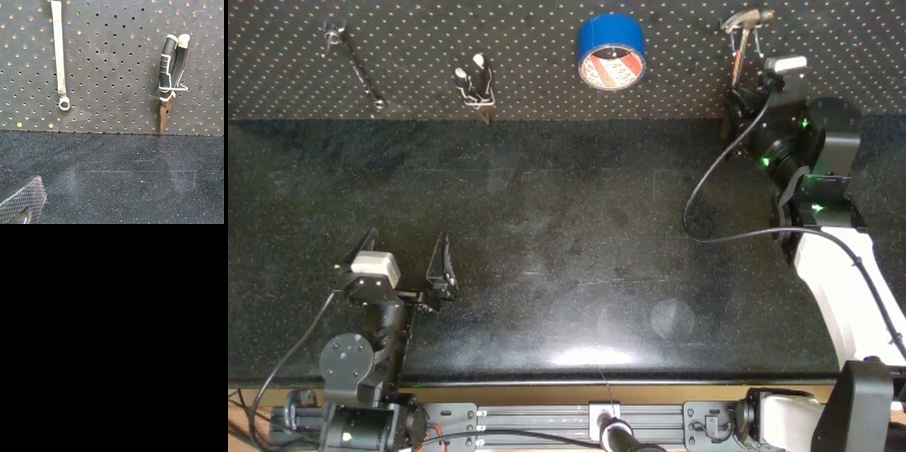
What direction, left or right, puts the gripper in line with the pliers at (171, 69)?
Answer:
Right, I think.
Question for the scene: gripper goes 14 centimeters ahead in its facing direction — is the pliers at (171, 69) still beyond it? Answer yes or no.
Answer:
Yes.
